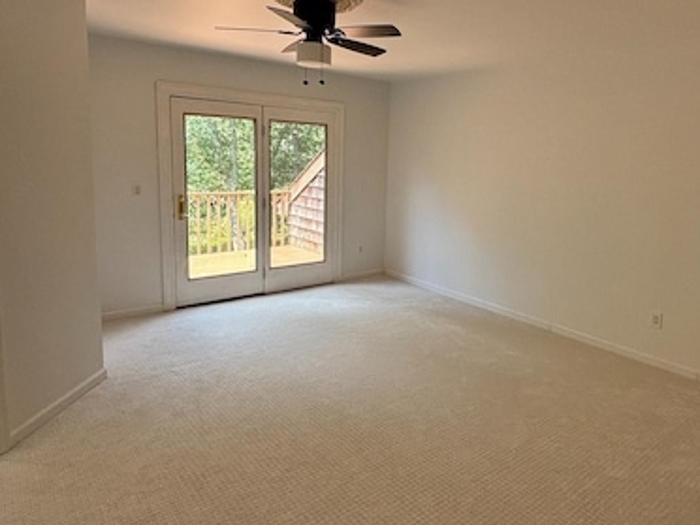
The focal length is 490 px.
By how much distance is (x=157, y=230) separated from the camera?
4473 mm

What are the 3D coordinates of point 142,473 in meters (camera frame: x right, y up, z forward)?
(-0.92, -0.94, 2.40)

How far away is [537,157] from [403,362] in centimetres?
212

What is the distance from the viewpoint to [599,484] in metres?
2.21

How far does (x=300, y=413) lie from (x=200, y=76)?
3095mm

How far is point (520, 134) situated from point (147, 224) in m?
3.40

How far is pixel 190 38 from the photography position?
376 cm

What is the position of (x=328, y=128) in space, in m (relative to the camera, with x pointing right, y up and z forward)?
(-0.21, 1.47, 5.20)

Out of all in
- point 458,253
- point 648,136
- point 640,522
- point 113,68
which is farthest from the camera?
point 458,253

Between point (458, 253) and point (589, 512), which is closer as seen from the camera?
point (589, 512)

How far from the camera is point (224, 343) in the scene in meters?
3.89

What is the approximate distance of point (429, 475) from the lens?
7.59ft

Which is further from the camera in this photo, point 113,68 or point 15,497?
point 113,68

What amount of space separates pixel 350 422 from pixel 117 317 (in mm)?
2625

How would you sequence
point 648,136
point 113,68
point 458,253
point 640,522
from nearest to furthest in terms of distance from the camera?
point 640,522 < point 648,136 < point 113,68 < point 458,253

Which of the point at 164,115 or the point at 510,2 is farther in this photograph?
the point at 164,115

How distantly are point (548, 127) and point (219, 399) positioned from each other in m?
3.26

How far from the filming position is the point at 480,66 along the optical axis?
426 centimetres

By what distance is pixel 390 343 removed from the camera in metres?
3.87

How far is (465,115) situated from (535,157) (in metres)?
0.93

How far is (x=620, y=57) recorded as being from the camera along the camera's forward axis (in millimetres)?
3316

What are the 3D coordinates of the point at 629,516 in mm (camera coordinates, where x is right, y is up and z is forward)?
(1173, -1045, 2016)

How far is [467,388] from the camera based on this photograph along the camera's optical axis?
3.13 metres
